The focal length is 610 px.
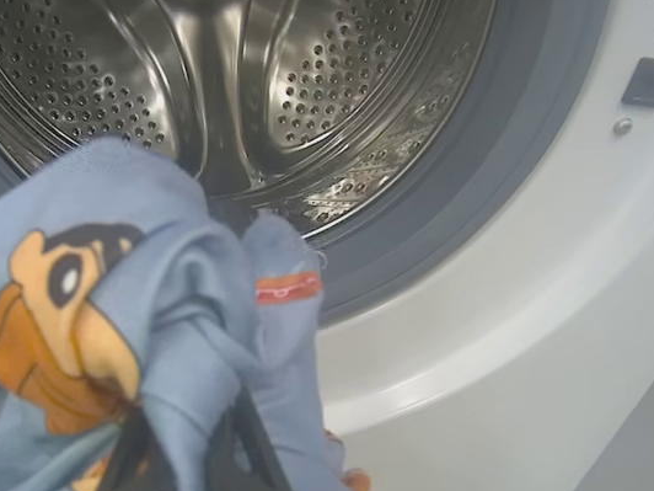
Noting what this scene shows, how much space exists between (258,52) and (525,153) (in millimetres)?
307

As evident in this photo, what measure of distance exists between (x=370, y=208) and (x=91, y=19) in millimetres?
301

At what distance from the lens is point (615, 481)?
2.361 ft

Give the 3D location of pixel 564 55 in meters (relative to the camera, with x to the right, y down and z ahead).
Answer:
(0.101, -0.082, 0.290)

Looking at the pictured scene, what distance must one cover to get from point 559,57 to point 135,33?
0.363 metres

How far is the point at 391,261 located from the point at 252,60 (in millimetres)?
294

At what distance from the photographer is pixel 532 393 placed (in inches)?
15.90

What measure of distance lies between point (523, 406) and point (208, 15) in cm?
39.7

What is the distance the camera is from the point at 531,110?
0.304 meters

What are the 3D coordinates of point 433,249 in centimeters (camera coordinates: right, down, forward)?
(5.4, 0.2, 33.7)

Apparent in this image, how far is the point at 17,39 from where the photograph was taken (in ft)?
1.455

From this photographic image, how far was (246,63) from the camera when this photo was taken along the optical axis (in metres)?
0.551

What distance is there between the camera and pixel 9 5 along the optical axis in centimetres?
43.6

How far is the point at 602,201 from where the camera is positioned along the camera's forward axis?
1.133 feet

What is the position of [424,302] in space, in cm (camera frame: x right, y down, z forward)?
(5.4, 3.3, 36.3)

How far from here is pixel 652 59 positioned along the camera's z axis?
307 mm

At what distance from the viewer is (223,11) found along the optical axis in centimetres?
53.1
